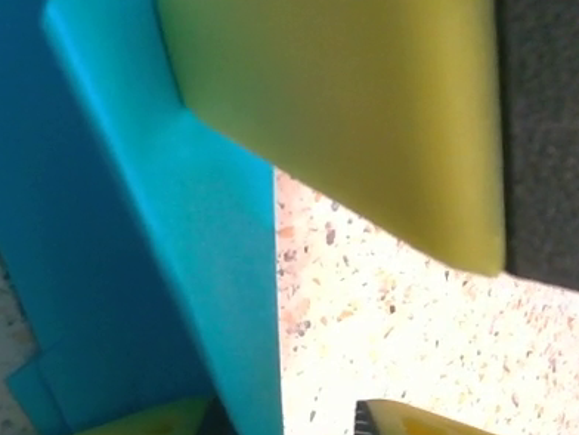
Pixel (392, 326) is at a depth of 13.0 cm.
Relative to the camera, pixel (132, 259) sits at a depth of 8.3 cm.
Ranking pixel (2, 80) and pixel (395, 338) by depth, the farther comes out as pixel (395, 338).
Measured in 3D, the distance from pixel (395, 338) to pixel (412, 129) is 10.0 cm.
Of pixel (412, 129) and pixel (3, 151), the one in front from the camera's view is pixel (412, 129).
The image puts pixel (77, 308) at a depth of 7.9 cm.
